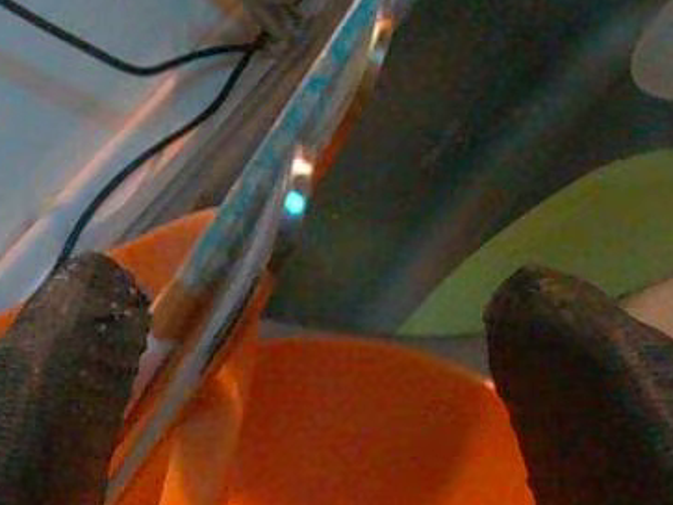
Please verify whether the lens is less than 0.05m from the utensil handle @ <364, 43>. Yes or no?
No.
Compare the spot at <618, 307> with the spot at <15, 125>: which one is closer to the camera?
The spot at <618, 307>.
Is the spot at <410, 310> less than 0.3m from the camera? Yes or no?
No.
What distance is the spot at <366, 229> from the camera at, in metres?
0.500m.
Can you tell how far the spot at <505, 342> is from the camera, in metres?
0.103m.
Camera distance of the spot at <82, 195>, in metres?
0.489m.
